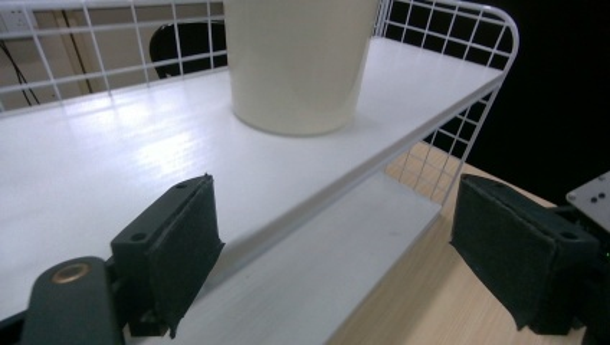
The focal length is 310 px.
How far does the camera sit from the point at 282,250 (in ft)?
1.12

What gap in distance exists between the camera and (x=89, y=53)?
1.27 m

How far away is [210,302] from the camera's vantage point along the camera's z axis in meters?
0.29
